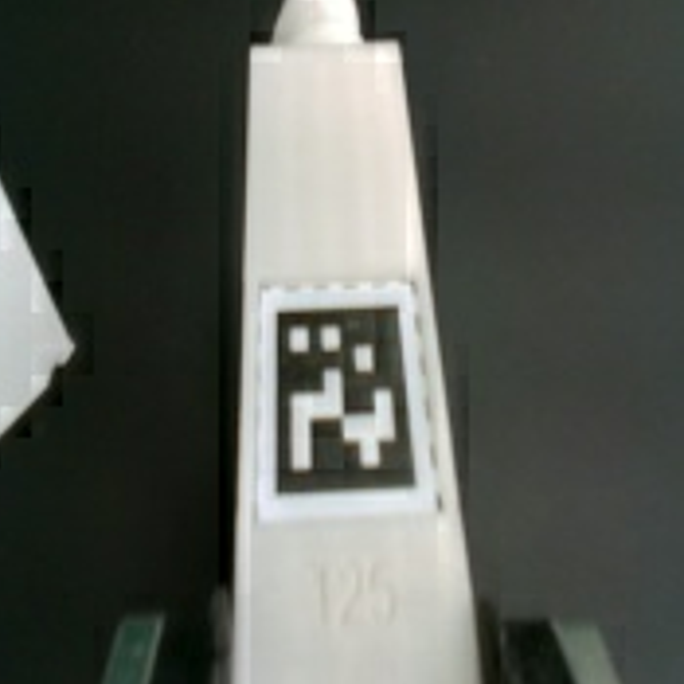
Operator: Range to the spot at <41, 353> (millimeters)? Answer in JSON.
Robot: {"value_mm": 159}
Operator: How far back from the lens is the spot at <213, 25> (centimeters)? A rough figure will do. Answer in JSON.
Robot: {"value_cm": 20}
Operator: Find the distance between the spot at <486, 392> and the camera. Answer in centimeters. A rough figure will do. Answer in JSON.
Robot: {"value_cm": 17}
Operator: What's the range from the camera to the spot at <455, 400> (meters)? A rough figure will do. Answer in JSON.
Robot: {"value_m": 0.17}
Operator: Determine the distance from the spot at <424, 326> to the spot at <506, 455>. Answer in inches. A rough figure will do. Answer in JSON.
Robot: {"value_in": 3}
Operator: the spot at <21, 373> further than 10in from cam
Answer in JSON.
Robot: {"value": false}
